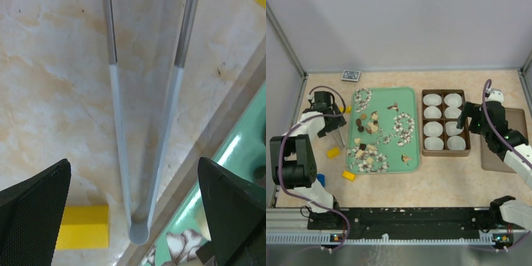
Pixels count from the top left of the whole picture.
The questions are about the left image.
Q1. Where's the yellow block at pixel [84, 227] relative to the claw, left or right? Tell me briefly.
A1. For the yellow block at pixel [84, 227], it's left.

